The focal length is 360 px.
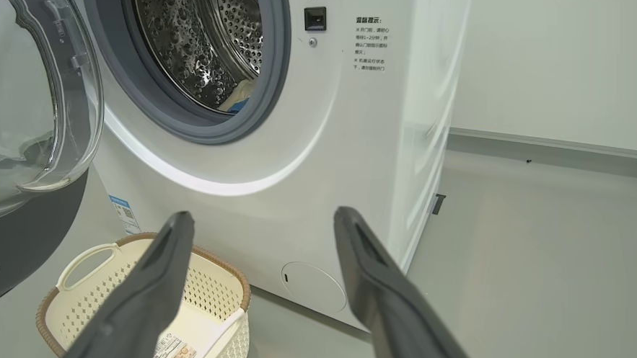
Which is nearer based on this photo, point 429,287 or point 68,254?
point 429,287

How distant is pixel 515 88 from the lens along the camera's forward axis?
2.846 ft

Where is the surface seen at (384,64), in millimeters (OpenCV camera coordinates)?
(57, -100, 320)

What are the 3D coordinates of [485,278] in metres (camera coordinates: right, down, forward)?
(0.286, 0.173, 0.663)

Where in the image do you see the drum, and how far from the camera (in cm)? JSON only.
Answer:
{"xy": [194, 2], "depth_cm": 69.6}

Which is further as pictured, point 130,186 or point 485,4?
point 485,4

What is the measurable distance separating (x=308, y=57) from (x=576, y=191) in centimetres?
77.2

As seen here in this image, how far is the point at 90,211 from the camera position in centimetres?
85.0

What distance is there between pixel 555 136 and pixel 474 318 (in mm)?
533

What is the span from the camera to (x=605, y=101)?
0.83m

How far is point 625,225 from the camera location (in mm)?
766

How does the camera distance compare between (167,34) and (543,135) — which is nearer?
(167,34)

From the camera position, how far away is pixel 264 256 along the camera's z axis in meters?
0.55

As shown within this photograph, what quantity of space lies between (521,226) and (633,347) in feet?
0.87

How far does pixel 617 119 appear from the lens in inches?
33.05

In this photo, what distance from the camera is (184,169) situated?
55.4 cm

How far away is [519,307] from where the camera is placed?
2.017 feet

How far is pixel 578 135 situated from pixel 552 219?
23.5 centimetres
